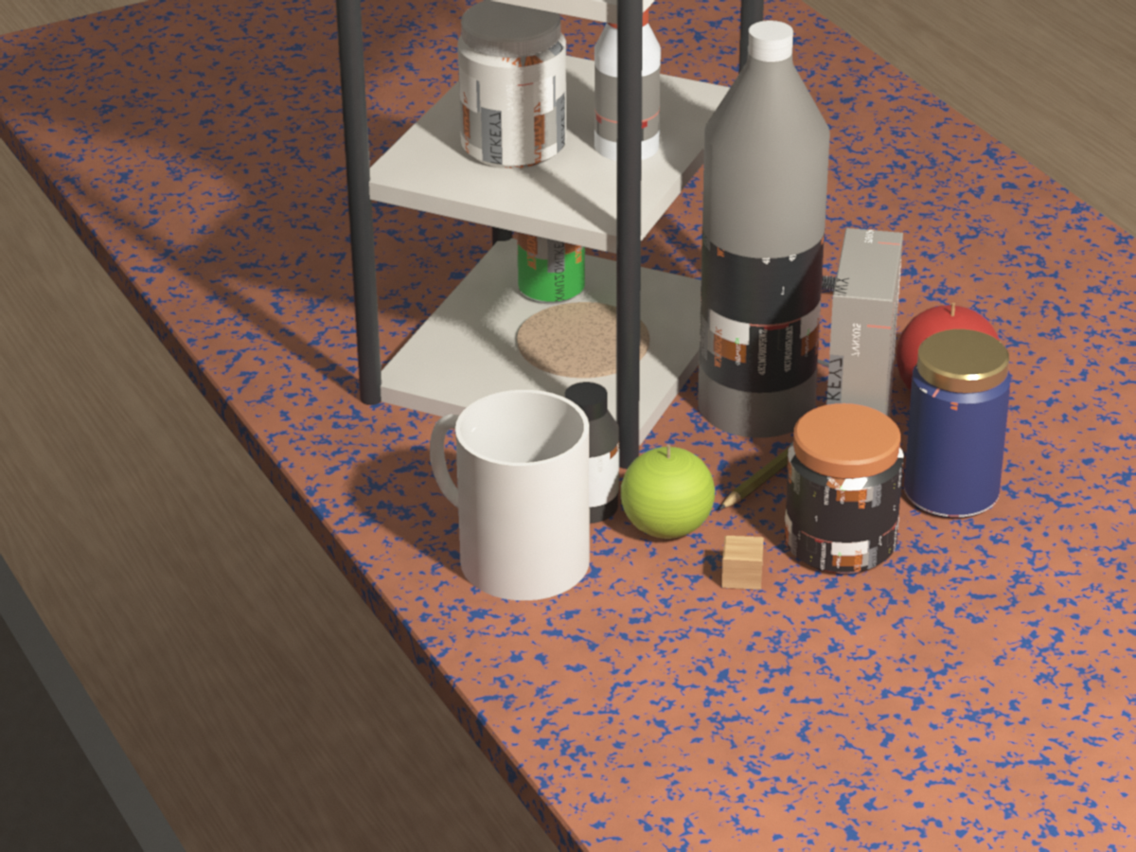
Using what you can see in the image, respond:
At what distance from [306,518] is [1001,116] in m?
2.048

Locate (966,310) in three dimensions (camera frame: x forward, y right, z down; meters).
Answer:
(2.039, 0.296, -0.086)

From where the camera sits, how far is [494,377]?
2.071 meters

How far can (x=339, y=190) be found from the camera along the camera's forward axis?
7.653ft

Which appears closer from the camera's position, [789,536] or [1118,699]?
[1118,699]

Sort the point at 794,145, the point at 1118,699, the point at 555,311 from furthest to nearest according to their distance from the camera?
the point at 555,311, the point at 794,145, the point at 1118,699

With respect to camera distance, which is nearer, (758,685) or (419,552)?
(758,685)

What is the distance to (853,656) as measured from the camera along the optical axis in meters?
1.819

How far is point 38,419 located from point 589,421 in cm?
145.8

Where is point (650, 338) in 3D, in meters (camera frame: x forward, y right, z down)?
(2.114, 0.064, -0.067)

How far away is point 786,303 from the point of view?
1963mm

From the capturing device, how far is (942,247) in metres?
2.248

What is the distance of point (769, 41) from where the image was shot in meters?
1.874

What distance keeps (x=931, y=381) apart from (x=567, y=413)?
0.252m

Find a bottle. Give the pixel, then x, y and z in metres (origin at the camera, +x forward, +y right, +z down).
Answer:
[762, 244], at (1.932, 0.137, -0.128)

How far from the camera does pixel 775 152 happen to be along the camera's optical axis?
1894 millimetres

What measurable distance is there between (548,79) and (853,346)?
291mm

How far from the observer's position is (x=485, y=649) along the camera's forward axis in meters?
1.827

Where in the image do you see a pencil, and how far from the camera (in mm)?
(757,479), 1969 mm
